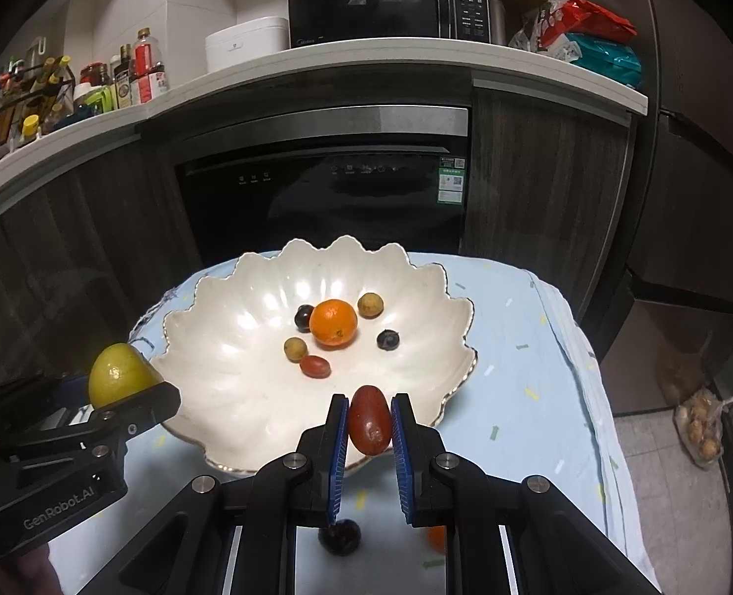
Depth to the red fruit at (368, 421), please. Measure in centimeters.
Approx. 10.3 cm

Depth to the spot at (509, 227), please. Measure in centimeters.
Approx. 51.1 cm

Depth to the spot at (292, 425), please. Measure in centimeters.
Approx. 22.7 cm

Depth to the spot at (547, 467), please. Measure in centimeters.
Approx. 17.8 cm

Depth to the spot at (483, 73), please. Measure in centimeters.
Approx. 35.5 cm

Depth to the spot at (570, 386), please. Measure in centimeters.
Approx. 23.6 cm

